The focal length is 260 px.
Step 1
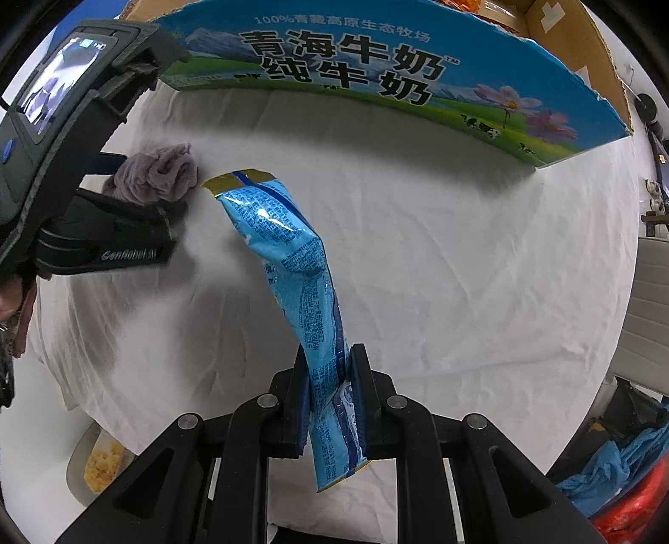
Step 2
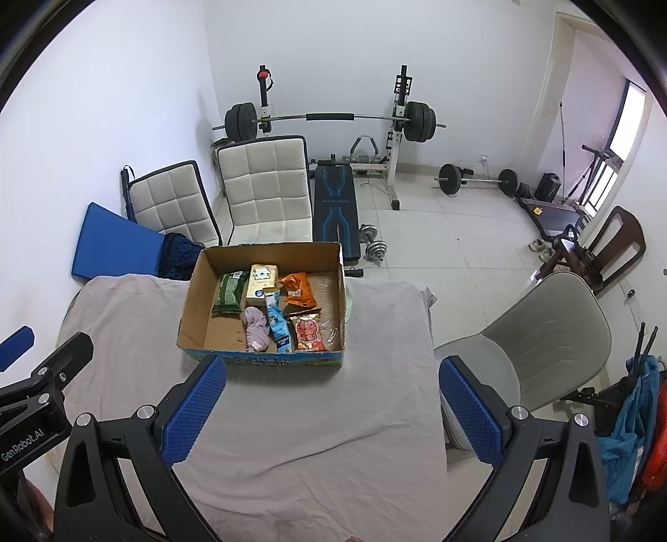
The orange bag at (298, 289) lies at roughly 589mm from the camera.
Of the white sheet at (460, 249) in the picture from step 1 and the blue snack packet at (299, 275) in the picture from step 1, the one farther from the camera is the white sheet.
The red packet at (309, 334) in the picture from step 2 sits 536mm from the camera.
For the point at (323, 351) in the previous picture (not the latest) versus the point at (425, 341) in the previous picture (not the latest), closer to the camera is the point at (323, 351) in the previous picture (not the latest).
